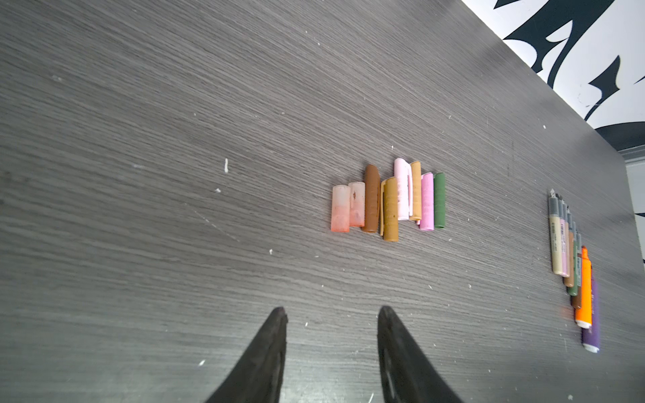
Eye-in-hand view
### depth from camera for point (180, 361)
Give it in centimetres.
13.6 centimetres.

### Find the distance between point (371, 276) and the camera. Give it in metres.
0.203 metres.

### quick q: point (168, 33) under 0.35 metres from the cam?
Yes.

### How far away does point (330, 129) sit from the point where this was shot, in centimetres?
21.2 centimetres.

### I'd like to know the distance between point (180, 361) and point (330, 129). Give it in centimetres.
19.2 centimetres.

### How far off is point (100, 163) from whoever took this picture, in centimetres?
13.7 centimetres.

